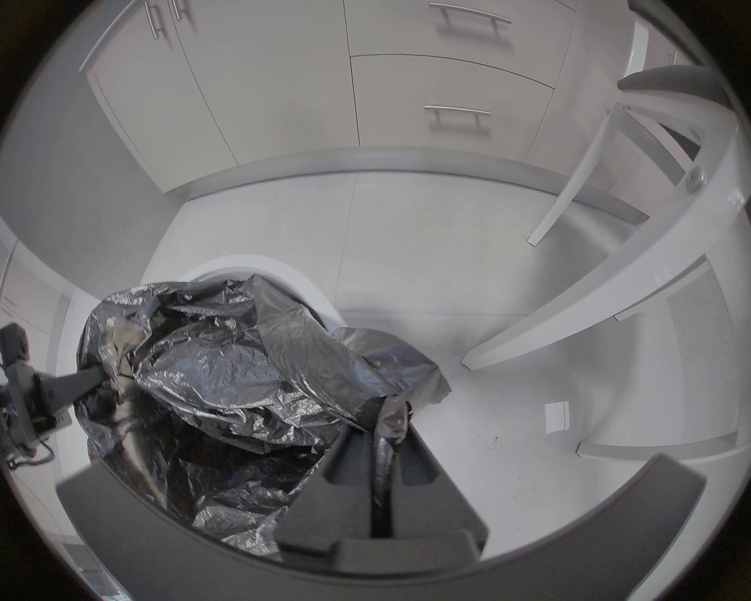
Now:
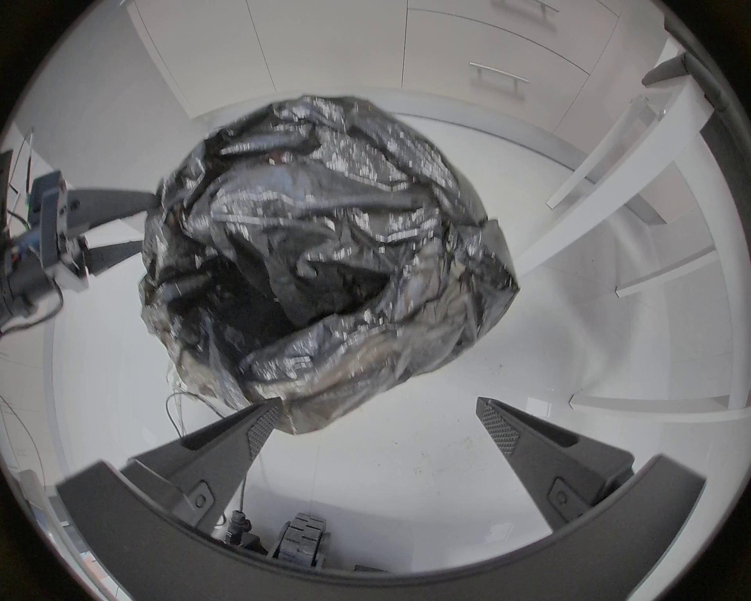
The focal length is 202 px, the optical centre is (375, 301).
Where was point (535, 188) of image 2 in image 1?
[514, 226]
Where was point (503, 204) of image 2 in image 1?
[481, 257]
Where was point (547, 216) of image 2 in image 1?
[530, 257]
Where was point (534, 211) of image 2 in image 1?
[516, 254]
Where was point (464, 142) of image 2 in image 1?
[432, 191]
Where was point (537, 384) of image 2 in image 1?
[538, 446]
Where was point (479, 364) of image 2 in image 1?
[472, 442]
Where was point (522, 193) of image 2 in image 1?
[501, 237]
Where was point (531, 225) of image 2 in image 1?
[515, 273]
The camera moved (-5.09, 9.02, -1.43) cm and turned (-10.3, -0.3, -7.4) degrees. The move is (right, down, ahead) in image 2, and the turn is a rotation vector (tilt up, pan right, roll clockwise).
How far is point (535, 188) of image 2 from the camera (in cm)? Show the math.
Match in image 1: (514, 226)
Lens distortion: too large to triangulate
Depth by eye ≈ 42.9 cm
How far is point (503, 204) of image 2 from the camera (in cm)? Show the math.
Match in image 1: (481, 257)
Lens distortion: too large to triangulate
Depth by eye ≈ 41.2 cm
